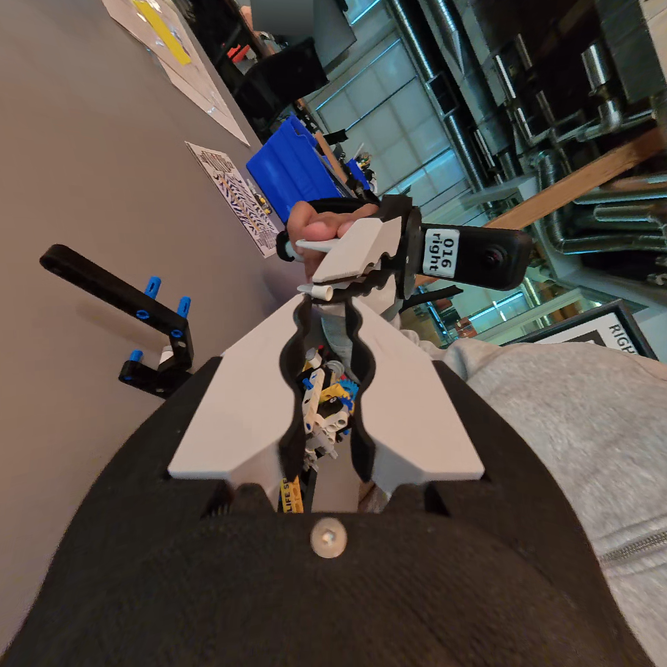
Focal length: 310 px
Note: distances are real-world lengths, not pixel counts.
Query: How long would a straight line from the point at (633, 142) to the point at (80, 292) be?
Result: 356.3cm.
Query: How much farther off is the point at (372, 199) than the point at (80, 292)?
Result: 156.9cm.
Query: How far is the point at (372, 199) from the point at (515, 87)?
Result: 358.5cm.
Query: What is the depth value of the point at (390, 491)?
Result: 7.4cm.
Query: What depth would a depth sensor at the camera report for the point at (104, 476)?
Result: 6.3cm.
